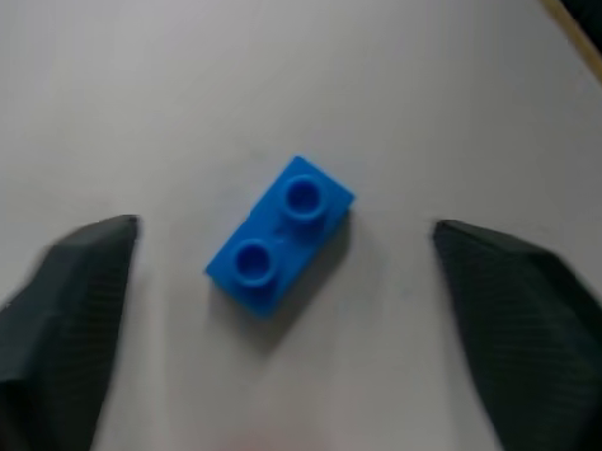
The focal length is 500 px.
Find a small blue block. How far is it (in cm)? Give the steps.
Location: (259, 262)
Endpoints: (233, 297), (327, 175)
Apparent span = √((327 − 233)² + (297 − 175)²) = 154 px
Actual span ≈ 3.2 cm
Depth = focal length × actual span ÷ apparent span = 500 × 3.2 ÷ 154 = 10.4 cm
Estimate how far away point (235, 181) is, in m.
0.115
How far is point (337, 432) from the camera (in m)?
0.103
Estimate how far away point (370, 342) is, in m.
0.106
